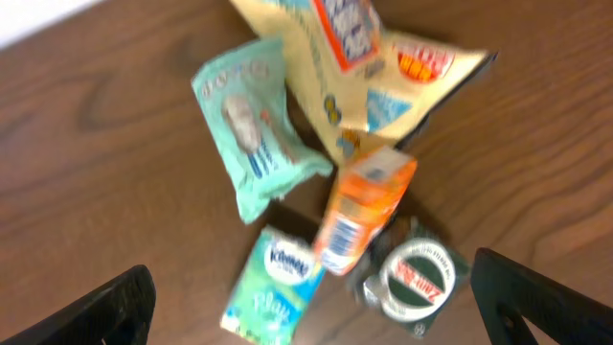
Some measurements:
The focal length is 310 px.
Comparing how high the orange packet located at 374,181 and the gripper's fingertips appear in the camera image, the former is higher.
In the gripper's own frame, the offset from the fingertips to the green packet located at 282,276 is 16 mm left, 84 mm down and 93 mm forward.
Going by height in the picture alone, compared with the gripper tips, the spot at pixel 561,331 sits lower.
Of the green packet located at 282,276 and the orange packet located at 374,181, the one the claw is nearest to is the orange packet.
